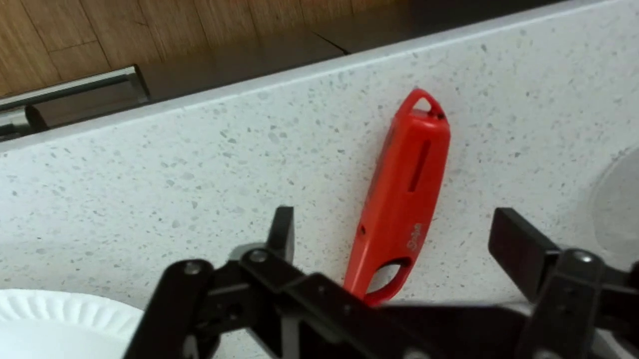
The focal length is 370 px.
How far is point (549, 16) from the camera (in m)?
0.195
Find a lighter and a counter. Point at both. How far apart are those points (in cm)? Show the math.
Lighter: pixel (407, 189), depth: about 19.6 cm
Counter: pixel (199, 165), depth: about 20.4 cm
Difference across the image: about 11.4 cm
Depth difference = 20.4 - 19.6 = 0.8 cm
Straight-line distance = sqrt(difference across the image^2 + depth difference^2) = sqrt(11.4^2 + 0.8^2) = 11.4 cm
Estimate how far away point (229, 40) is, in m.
1.060
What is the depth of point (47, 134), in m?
0.193
